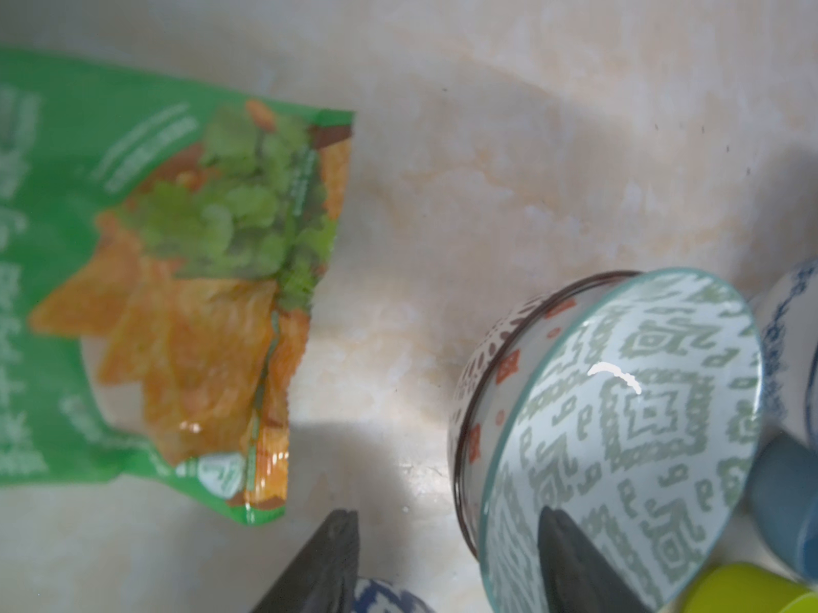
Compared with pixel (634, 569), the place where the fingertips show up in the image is higher.
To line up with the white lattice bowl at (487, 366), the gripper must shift right.
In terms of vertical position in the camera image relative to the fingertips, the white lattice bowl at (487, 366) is further up.
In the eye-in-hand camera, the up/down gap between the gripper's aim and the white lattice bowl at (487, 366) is 1.2 in up.
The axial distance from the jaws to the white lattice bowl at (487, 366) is 0.9 in.
